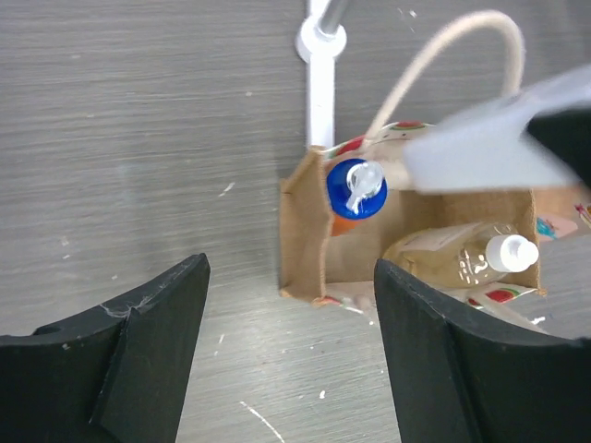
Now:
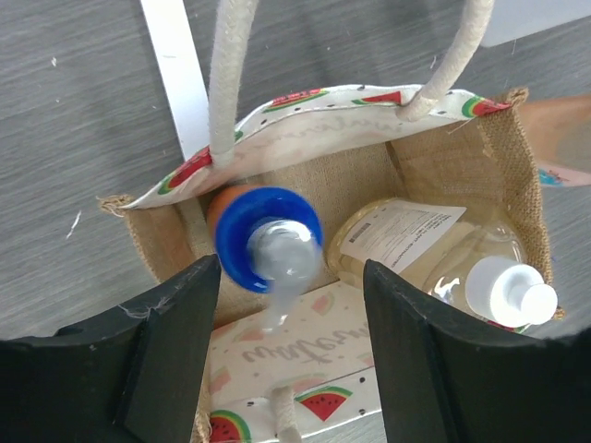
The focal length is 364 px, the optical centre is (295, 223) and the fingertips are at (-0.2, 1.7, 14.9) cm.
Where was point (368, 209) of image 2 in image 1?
[419, 232]
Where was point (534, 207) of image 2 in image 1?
[531, 221]
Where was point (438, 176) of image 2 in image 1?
[471, 213]
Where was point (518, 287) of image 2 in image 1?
[515, 245]
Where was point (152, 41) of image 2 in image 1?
[308, 96]
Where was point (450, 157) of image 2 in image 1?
[481, 200]
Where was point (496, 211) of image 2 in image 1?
[507, 222]
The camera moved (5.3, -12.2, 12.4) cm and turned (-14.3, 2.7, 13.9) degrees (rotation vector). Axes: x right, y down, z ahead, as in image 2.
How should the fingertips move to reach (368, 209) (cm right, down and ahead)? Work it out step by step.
Same point in image 1: (419, 232)
Lens distortion: small
Without the rotation = (419, 232) rotated by (14.3, -2.7, -13.9) degrees = (392, 112)
Disparity in y = 112 − 209 = -97 px
Pixels from centre = 112 − 223 = -111 px
Depth = (focal length × move down − pixels from centre × move ahead) / disparity = (364 × (-12.2) − (-111) × 12.4) / (-97) = (-4440.8 − (-1376.4)) / (-97) = -3064.4 / (-97) = 31.6 cm
Right of the camera = (x − centre x) × depth / focal length = (368 − 295) × 31.6 / 364 = 6.3 cm
Down from the camera = (y − centre y) × depth / focal length = (209 − 223) × 31.6 / 364 = -1.2 cm
From the fingertips = (right, down, depth) − fingertips = (6.3, -1.2, 31.6) − (-0.2, 1.7, 14.9) = (6.5, -2.9, 16.7) cm
If I closed now, would that point be between the fingertips? no
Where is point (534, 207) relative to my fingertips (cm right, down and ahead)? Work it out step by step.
Same point in image 1: (531, 221)
Lens distortion: small
Without the rotation = (531, 221) rotated by (14.3, -2.7, -13.9) degrees = (500, 73)
Disparity in y = 73 − 207 = -134 px
Pixels from centre = 73 − 223 = -150 px
Depth = (focal length × move down − pixels from centre × move ahead) / disparity = (364 × (-12.2) − (-150) × 12.4) / (-134) = (-4440.8 − (-1860)) / (-134) = -2580.8 / (-134) = 19.3 cm
Right of the camera = (x − centre x) × depth / focal length = (534 − 295) × 19.3 / 364 = 12.7 cm
Down from the camera = (y − centre y) × depth / focal length = (207 − 223) × 19.3 / 364 = -0.8 cm
From the fingertips = (right, down, depth) − fingertips = (12.7, -0.8, 19.3) − (-0.2, 1.7, 14.9) = (12.9, -2.5, 4.4) cm
If I closed now, would that point be between the fingertips? no
